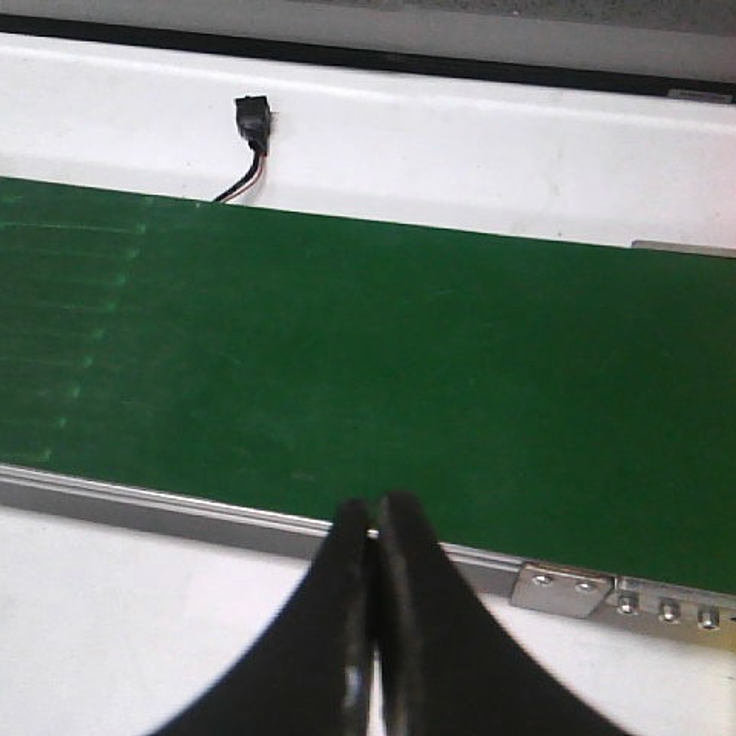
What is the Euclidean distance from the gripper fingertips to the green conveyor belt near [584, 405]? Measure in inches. 8.3 in.
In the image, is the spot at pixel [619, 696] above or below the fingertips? Below.
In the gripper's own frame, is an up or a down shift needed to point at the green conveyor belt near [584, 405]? Down.
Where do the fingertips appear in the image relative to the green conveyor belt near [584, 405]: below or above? Below.
